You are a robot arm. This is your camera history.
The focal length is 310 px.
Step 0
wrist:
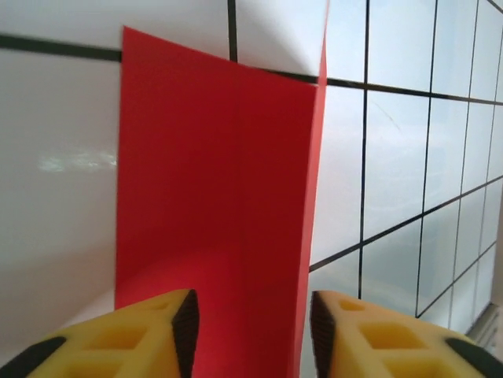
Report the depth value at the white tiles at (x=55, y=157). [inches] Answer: 3.5 in.
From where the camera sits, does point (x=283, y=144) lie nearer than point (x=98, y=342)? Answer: No.
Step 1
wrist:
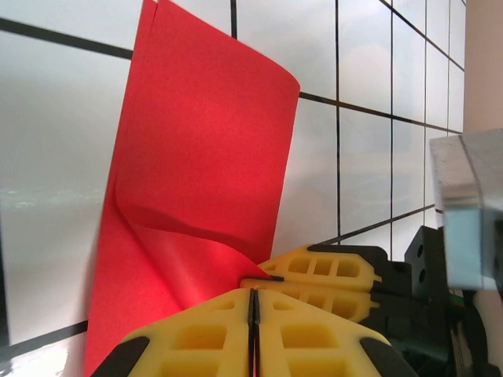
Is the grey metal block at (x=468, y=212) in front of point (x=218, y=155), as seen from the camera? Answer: Yes.
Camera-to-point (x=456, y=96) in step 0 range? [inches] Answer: 11.3 in.
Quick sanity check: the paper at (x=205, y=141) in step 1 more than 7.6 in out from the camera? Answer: No.
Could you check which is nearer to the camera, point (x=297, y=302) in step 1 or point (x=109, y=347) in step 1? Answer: Point (x=297, y=302) in step 1.
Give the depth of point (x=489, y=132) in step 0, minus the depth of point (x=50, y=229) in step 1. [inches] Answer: 10.8 in.
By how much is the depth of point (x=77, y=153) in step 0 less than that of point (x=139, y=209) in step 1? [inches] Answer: 1.3 in.
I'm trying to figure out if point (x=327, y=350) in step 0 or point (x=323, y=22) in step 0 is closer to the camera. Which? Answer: Point (x=327, y=350) in step 0.
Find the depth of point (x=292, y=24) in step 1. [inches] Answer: 7.4 in.
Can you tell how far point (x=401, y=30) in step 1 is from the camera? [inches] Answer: 12.1 in.
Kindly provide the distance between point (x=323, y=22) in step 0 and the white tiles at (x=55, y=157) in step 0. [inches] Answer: 5.4 in.
